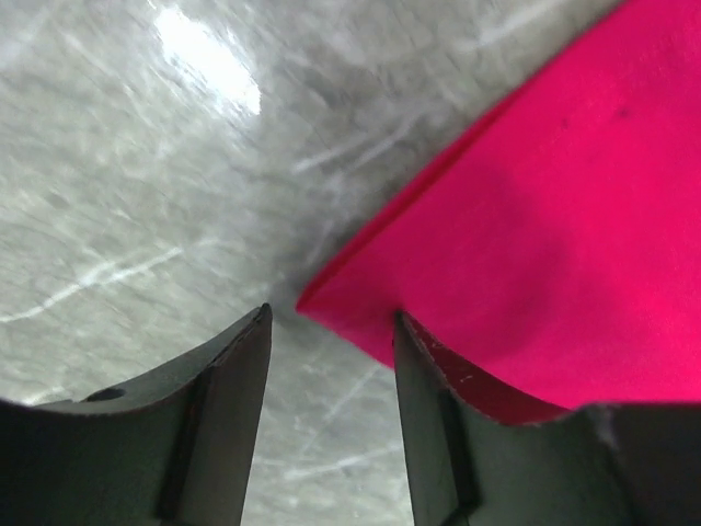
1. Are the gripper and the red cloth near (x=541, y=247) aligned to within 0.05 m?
no
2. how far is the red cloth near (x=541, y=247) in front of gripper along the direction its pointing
0.4 in
